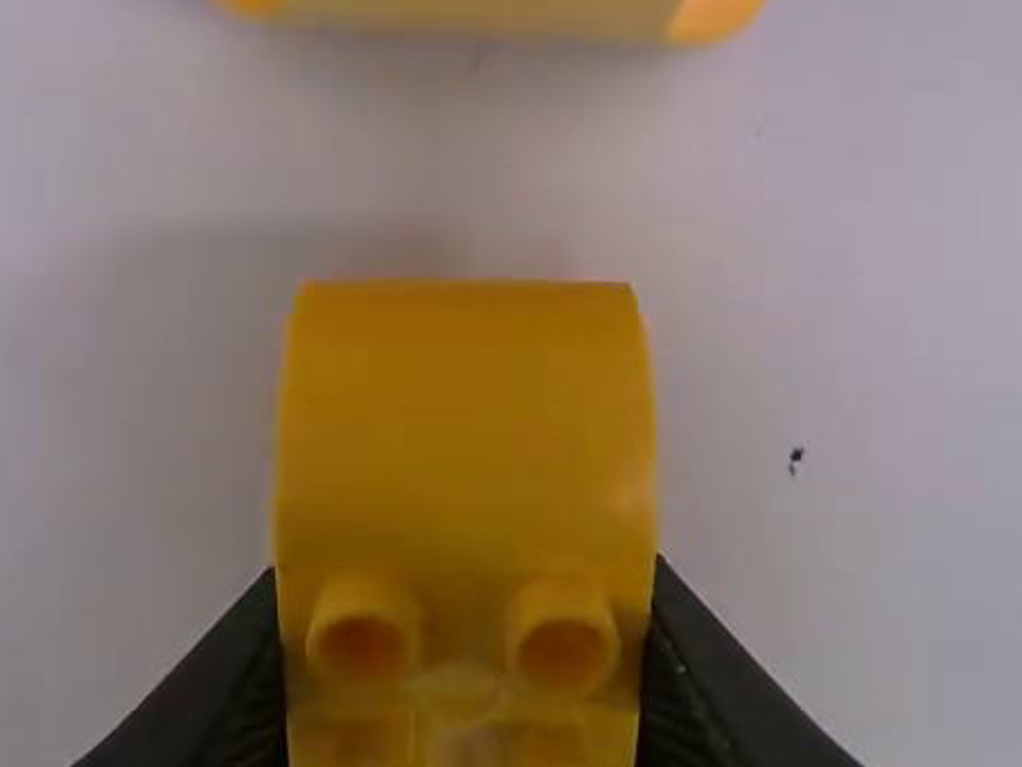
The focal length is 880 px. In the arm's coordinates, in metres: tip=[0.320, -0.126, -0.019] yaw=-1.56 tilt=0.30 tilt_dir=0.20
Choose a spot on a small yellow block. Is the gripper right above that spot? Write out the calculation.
Small yellow block: pixel (463, 436)
Spot straight below the gripper: (463, 605)
Gap right in the image: about 0.001 m
Gap up in the image: about 0.025 m
Image right, in the arm's axes = (cos(yaw), sin(yaw)) = (cos(-1.56), sin(-1.56)) = (0.011, -1.000)
Image up, in the arm's axes = (-sin(yaw), cos(yaw)) = (1.000, 0.011)
Move = gap right * image right + gap up * image up = 0.001 * (0.011, -1.000) + 0.025 * (1.000, 0.011) = (0.025, -0.001) m
New position = tip + move = (0.320, -0.126) + (0.025, -0.001) = (0.345, -0.127) m
Distance to move = sqrt(0.025^2 + (-0.001)^2) = 0.025 m
Lined up (within 0.02 m)? 0.025 >= 0.02, so no
